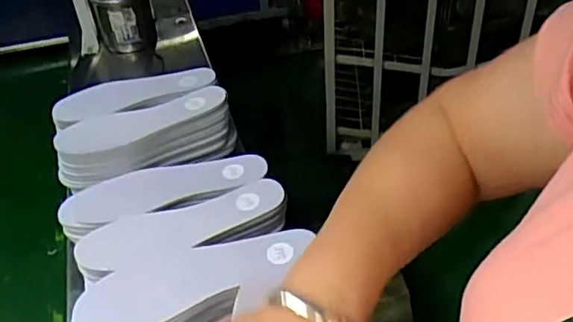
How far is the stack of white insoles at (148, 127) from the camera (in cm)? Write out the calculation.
Edges: (54, 146), (228, 107)
Physical size ≈ 23.8 cm
Size in the image = √((228 − 54)² + (146 − 107)²) = 178 px
Focal length ≈ 580 px
Distance from the camera = focal length × physical size / size in the image = 580 × 23.8 / 178 = 77.6 cm
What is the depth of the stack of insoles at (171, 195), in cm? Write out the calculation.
Edges: (58, 222), (263, 158)
Physical size ≈ 25.8 cm
Size in the image = √((263 − 58)² + (222 − 158)²) = 215 px
Distance from the camera = focal length × physical size / size in the image = 580 × 25.8 / 215 = 69.6 cm
